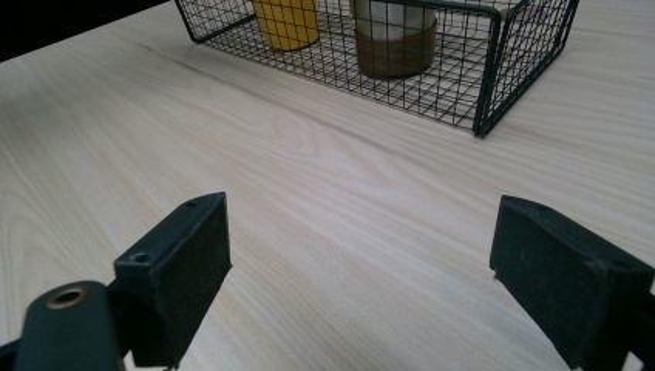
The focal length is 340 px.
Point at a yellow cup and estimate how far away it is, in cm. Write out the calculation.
Position in the image: (288, 20)
Edges: (260, 25), (317, 25)
Span in pixels = 317 - 260 = 57 px
Actual span ≈ 5.9 cm
Distance from the camera = focal length · actual span / span in pixels = 340 · 5.9 / 57 = 35.2 cm
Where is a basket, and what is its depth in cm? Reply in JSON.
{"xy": [496, 42], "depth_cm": 17.0}
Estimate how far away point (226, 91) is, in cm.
31.4
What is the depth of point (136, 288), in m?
0.062
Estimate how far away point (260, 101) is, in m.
0.292
